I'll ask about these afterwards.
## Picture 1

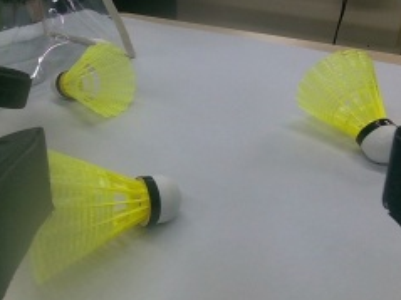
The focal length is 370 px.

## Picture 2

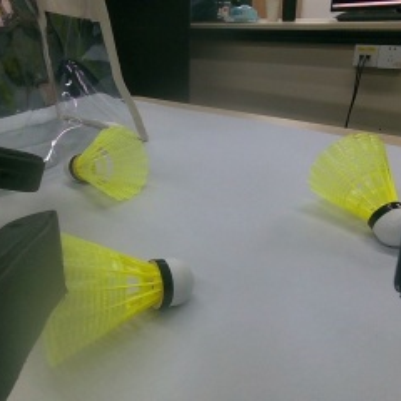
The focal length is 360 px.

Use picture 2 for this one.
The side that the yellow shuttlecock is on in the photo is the left.
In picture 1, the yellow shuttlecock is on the left.
